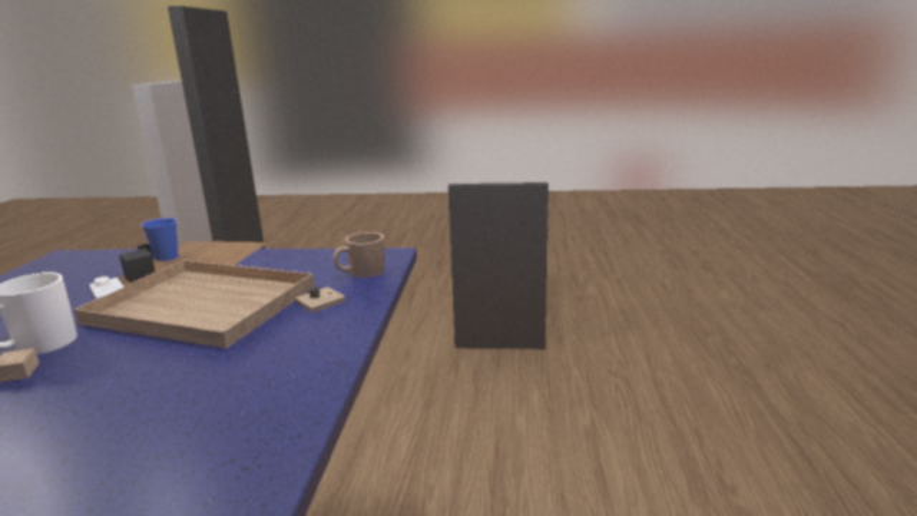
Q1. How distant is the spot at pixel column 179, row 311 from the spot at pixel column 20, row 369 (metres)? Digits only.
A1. 0.242

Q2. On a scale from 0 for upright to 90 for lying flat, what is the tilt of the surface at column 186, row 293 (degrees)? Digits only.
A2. 90

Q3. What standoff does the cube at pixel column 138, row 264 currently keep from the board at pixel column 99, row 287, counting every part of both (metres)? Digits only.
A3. 0.015

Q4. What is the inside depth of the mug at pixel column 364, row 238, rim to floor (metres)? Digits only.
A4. 0.066

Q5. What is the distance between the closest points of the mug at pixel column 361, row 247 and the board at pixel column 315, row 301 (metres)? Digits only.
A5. 0.060

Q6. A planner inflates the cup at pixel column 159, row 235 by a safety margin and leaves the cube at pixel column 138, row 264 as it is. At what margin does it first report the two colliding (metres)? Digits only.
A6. 0.049

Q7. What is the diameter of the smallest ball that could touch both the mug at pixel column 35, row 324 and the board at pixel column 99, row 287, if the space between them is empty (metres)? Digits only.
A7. 0.115

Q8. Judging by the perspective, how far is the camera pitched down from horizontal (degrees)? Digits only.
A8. 20

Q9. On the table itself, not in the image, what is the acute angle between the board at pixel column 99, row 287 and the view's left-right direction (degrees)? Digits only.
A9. 51

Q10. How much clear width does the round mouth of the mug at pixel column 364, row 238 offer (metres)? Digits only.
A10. 0.067

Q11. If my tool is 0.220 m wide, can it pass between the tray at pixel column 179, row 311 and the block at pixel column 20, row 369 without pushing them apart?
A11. No.

